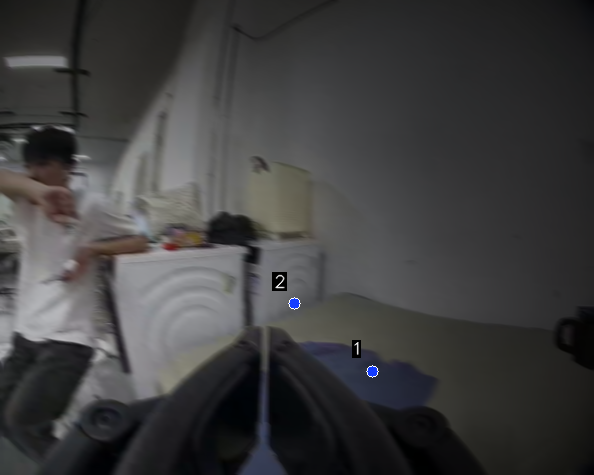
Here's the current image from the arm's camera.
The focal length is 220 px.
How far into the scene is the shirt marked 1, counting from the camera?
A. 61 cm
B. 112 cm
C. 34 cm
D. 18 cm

A

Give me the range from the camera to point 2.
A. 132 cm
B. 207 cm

A

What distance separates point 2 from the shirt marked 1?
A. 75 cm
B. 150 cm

A

